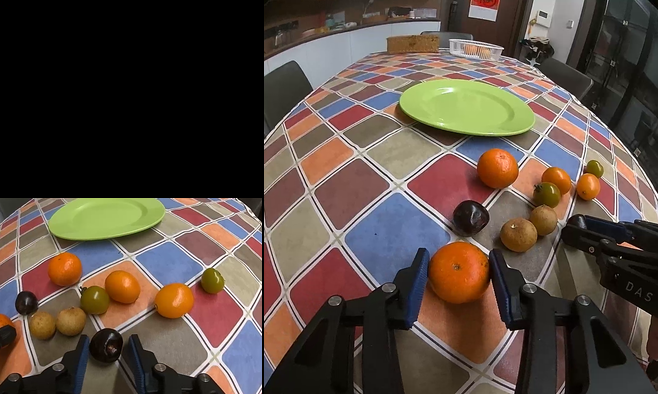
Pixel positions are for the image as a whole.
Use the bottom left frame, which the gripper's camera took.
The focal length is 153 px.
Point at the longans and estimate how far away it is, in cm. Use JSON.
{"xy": [42, 325], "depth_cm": 12.6}
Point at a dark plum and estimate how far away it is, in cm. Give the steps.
Position in the image: (105, 345)
Endpoints: (90, 340), (121, 350)
Size in pixels = sqrt((121 - 90)^2 + (350 - 340)^2) = 33 px
Physical size ≈ 2.6 cm
Depth = focal length * physical size / size in pixels = 153 * 2.6 / 33 = 12.1 cm
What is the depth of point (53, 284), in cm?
18.2
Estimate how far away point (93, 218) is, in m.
0.26
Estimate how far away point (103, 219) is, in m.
0.25
